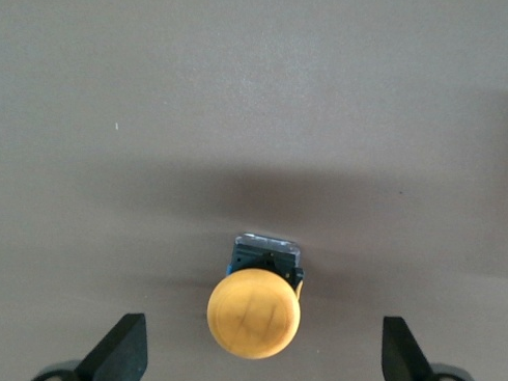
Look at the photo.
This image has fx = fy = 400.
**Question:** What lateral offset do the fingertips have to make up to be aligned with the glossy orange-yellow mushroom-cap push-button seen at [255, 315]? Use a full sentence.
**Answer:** Laterally, the glossy orange-yellow mushroom-cap push-button seen at [255, 315] lies away from the gripper tips by 5 mm to the left.

